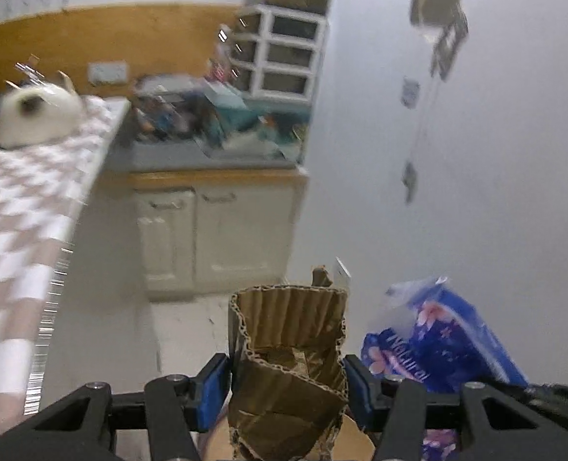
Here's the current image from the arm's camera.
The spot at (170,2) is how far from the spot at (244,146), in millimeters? 812
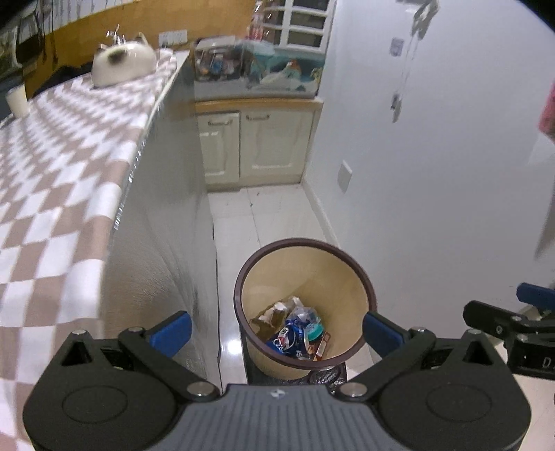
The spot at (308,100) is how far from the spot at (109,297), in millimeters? 1161
